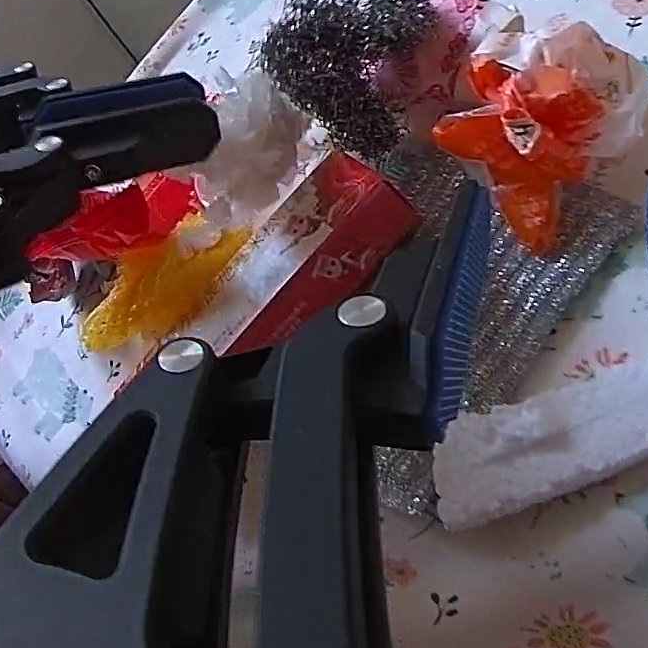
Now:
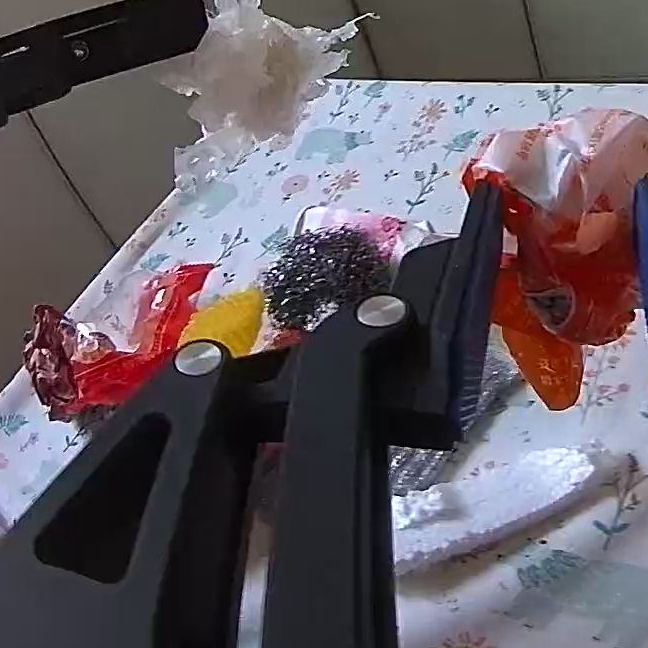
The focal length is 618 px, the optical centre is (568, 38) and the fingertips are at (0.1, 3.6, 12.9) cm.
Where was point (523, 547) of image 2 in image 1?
out of view
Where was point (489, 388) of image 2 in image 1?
[603, 239]
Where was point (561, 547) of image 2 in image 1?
out of view
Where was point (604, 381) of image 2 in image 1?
out of view
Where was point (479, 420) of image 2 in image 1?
[588, 292]
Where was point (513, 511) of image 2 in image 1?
[642, 436]
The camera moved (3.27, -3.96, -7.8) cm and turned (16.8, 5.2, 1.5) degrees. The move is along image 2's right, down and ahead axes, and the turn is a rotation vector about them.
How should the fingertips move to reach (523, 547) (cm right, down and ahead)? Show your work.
Same point in image 1: out of view, so can't triangulate
Depth: about 17.6 cm
Right of the camera: about -1.7 cm
Down from the camera: about 19.5 cm
From the fingertips = (right, down, depth) - fingertips = (-1.7, 19.5, 17.6) - (0.1, 3.6, 12.9) = (-1.8, 15.9, 4.7) cm
Is that point where the fingertips would close? no
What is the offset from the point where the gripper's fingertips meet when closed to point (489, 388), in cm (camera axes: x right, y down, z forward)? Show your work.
Same point in image 1: (603, 239)
Lens distortion: too large to triangulate
Depth: about 24.7 cm
Right of the camera: about -3.6 cm
Down from the camera: about 15.9 cm
From the fingertips = (right, down, depth) - fingertips = (-3.6, 15.9, 24.7) - (0.1, 3.6, 12.9) = (-3.7, 12.3, 11.8) cm
Is that point where the fingertips would close? no
